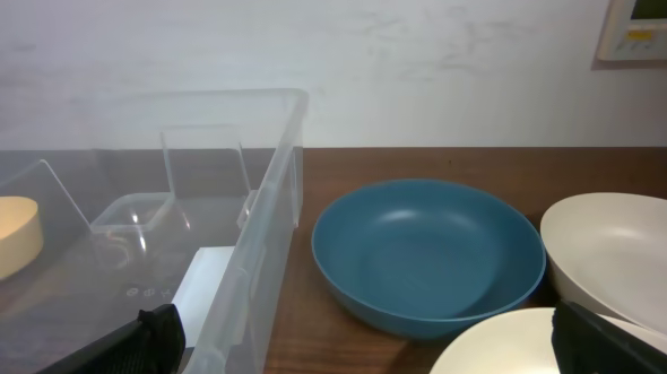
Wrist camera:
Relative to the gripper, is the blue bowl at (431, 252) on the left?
Nope.
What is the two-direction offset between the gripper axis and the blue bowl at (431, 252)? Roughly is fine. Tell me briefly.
Shift 0.07 m to the right and 0.14 m down.
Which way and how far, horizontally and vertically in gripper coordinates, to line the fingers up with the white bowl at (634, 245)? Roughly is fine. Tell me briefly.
It's 0.28 m to the right and 0.14 m down.
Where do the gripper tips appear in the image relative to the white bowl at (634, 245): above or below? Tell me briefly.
The gripper tips appear below the white bowl at (634, 245) in the image.
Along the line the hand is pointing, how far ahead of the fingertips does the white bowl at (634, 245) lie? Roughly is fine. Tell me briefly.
About 0.25 m.
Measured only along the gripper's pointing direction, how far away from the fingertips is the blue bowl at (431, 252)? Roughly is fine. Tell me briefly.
Estimated 0.24 m.
